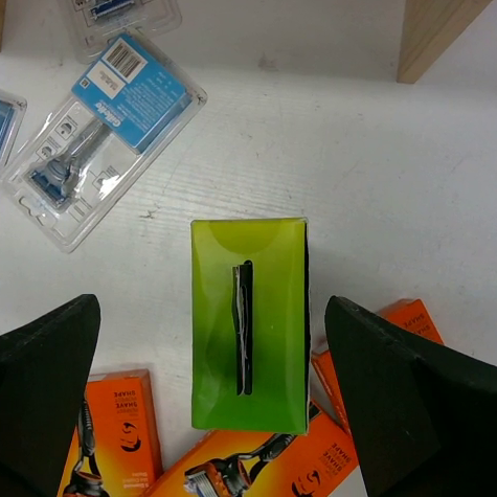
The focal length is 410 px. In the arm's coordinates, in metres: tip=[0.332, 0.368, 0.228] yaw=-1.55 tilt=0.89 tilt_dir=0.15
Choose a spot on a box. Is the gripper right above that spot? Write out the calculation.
Box: pixel (250, 289)
Spot straight below the gripper: (217, 289)
Error right in the image ≈ 0.015 m
Error up in the image ≈ 0.001 m
Image right, in the arm's axes = (cos(yaw), sin(yaw)) = (cos(-1.55), sin(-1.55)) = (0.021, -1.000)
Image up, in the arm's axes = (-sin(yaw), cos(yaw)) = (1.000, 0.021)
Move = error right × image right + error up × image up = 0.015 × (0.021, -1.000) + 0.001 × (1.000, 0.021) = (0.001, -0.015) m
Goal = tip + move = (0.332, 0.368) + (0.001, -0.015) = (0.333, 0.353) m
Distance to move = √(0.001² + (-0.015)²) = 0.015 m
Lined up (within 0.02 m)? 0.015 < 0.02, so yes
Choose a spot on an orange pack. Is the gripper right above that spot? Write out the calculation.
Orange pack: pixel (113, 461)
Spot straight below the gripper: (217, 289)
Error right in the image ≈ -0.111 m
Error up in the image ≈ -0.167 m
Image right, in the arm's axes = (cos(yaw), sin(yaw)) = (cos(-1.55), sin(-1.55)) = (0.021, -1.000)
Image up, in the arm's axes = (-sin(yaw), cos(yaw)) = (1.000, 0.021)
Move = error right × image right + error up × image up = -0.111 × (0.021, -1.000) + (-0.167) × (1.000, 0.021) = (-0.169, 0.107) m
Goal = tip + move = (0.332, 0.368) + (-0.169, 0.107) = (0.163, 0.475) m
Distance to move = √((-0.169)² + 0.107²) = 0.200 m
Lined up (within 0.02 m)? 0.200 ≥ 0.02, so no
